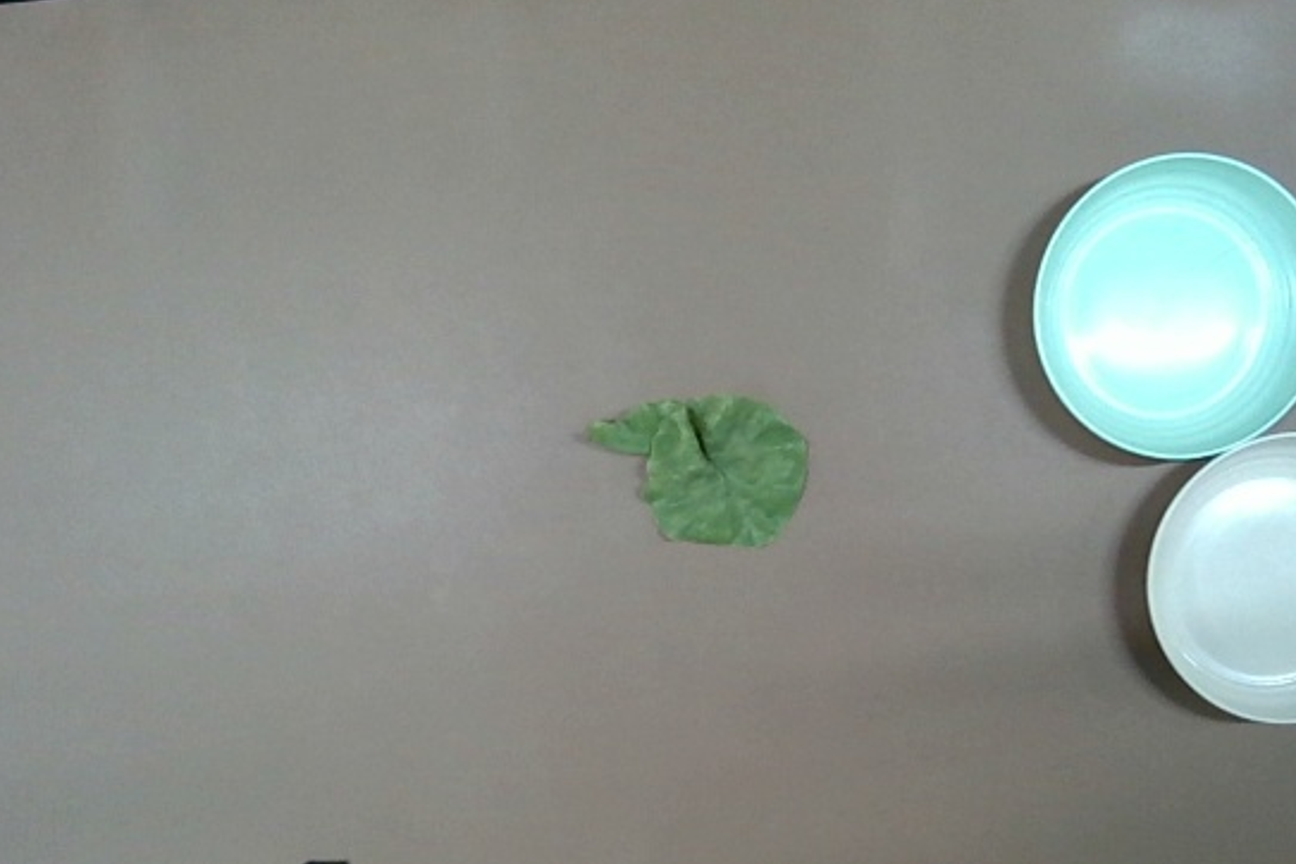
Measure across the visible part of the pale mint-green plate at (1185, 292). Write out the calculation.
Actual size ≈ 19.9 cm
Edge pixels: (1182, 153), (1182, 457)
Size in pixels = 457 − 153 = 304 px
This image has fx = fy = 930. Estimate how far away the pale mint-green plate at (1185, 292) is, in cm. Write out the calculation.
Distance = focal length × actual size ÷ size in pixels = 930 × 19.9 ÷ 304 = 60.9 cm
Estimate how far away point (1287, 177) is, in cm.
62.4
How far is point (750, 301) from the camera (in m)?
0.630
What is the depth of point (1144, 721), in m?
0.653
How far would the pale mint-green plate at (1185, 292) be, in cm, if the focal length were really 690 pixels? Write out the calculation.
Distance = focal length × actual size ÷ size in pixels = 690 × 19.9 ÷ 304 = 45.2 cm
